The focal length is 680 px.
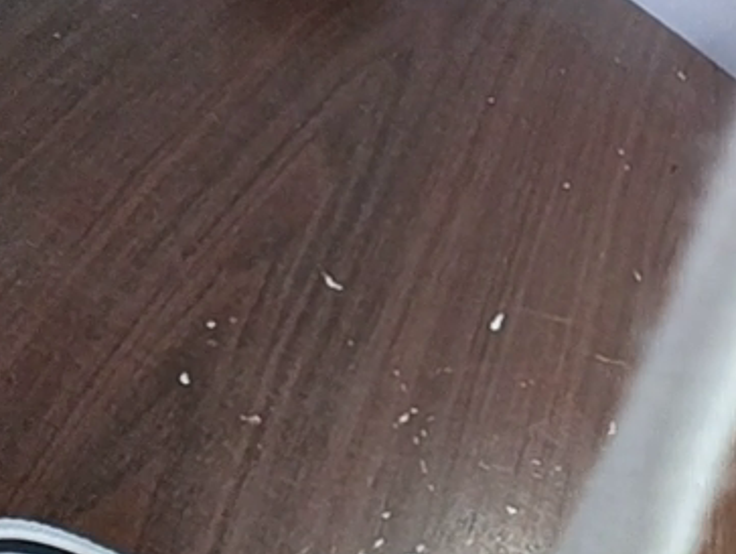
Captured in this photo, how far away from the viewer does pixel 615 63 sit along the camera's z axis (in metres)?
0.423

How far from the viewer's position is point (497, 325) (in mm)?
268

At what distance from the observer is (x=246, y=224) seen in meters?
0.251

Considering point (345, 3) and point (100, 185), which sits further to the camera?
point (345, 3)

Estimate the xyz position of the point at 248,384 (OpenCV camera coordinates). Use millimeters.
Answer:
(-39, 34, 219)

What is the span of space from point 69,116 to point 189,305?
9.3 cm

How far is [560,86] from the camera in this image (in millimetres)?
380

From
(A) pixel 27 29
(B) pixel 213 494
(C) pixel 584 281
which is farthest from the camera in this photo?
(C) pixel 584 281

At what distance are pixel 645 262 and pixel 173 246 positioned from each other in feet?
0.745

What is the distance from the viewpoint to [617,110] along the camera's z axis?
1.282 ft

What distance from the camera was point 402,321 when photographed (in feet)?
0.830

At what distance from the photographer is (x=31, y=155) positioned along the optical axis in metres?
0.232

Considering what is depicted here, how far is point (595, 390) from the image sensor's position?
26.9 centimetres

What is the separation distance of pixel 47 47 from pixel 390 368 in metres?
0.194

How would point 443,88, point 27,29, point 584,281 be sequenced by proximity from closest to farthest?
point 27,29, point 584,281, point 443,88

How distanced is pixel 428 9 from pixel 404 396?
9.30 inches

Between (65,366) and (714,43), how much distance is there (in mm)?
567

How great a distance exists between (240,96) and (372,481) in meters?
0.167

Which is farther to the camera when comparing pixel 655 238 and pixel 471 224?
pixel 655 238

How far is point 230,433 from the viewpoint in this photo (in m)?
0.209

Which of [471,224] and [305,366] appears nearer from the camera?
[305,366]

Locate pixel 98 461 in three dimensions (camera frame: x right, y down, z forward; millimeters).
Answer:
(-81, 53, 189)

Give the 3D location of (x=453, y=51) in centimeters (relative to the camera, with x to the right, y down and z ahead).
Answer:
(4.4, -12.2, 35.6)
